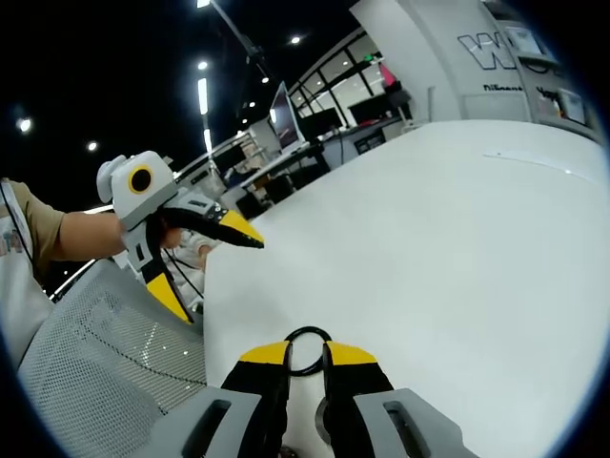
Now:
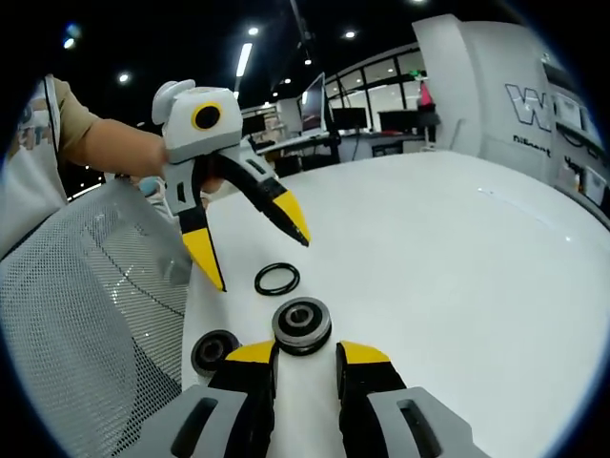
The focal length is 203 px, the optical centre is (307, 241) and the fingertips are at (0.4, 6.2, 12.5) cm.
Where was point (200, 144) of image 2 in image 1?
[145, 205]
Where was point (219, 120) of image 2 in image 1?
[152, 179]
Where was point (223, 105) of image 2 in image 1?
[150, 165]
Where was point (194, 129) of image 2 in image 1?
[135, 194]
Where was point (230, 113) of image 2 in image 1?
[158, 169]
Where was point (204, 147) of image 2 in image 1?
[149, 206]
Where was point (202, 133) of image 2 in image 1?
[142, 195]
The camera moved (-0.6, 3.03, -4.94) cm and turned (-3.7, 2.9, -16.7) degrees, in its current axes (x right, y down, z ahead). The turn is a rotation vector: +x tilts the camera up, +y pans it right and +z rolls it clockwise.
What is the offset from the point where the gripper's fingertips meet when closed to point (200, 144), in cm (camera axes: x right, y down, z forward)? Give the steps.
Match in image 1: (145, 205)
Lens distortion: too large to triangulate
Depth by eye ≈ 14.7 cm
Right of the camera ≈ -9.5 cm
Down from the camera ≈ -8.6 cm
From the fingertips = (right, down, depth) - fingertips = (-9.5, -8.6, 14.7) - (0.4, 6.2, 12.5) = (-9.9, -14.8, 2.2) cm
Is that point where the fingertips would close? no
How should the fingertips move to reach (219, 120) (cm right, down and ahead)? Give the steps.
Match in image 1: (152, 179)
Lens distortion: too large to triangulate
Depth by eye ≈ 14.3 cm
Right of the camera ≈ -7.8 cm
Down from the camera ≈ -10.6 cm
From the fingertips = (right, down, depth) - fingertips = (-7.8, -10.6, 14.3) - (0.4, 6.2, 12.5) = (-8.2, -16.8, 1.8) cm
Is that point where the fingertips would close? no
